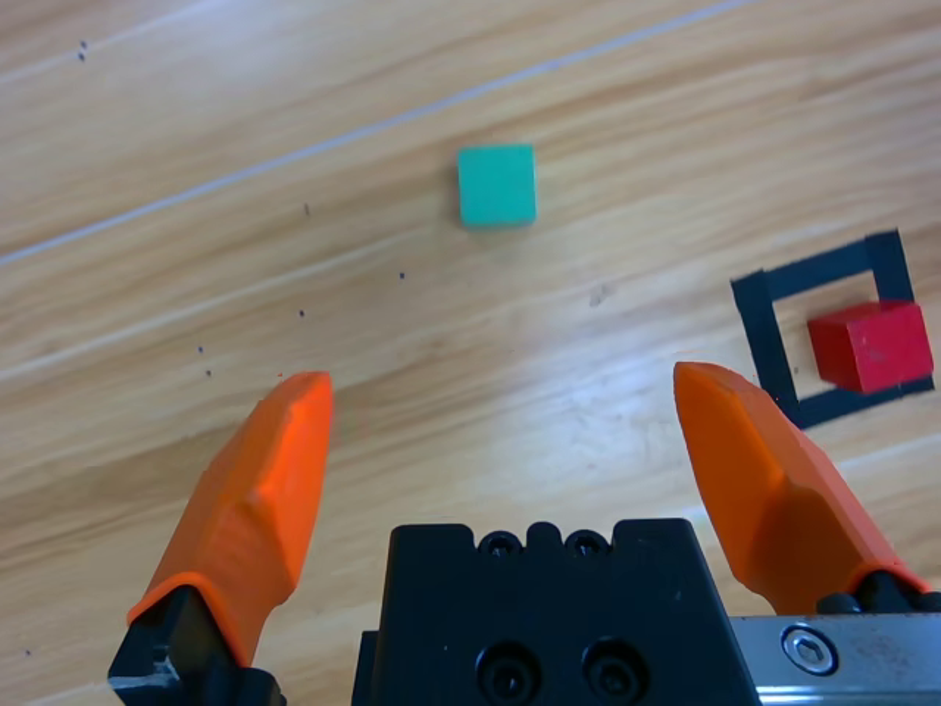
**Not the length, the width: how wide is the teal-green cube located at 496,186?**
About 4.1 centimetres.

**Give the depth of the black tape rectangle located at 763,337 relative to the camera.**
About 35.1 centimetres.

